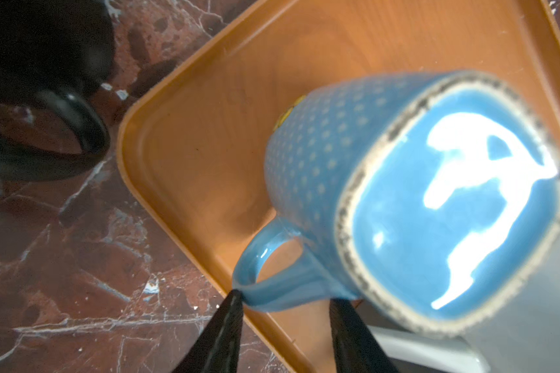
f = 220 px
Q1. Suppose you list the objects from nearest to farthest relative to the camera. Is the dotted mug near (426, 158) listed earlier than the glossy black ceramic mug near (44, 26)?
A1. yes

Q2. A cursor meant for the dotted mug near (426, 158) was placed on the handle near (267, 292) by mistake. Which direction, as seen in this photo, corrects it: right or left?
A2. right

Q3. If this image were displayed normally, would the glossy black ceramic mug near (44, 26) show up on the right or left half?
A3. left

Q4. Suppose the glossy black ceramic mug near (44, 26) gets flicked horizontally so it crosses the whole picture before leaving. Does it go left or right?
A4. right

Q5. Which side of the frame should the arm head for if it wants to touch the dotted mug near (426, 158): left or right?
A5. right

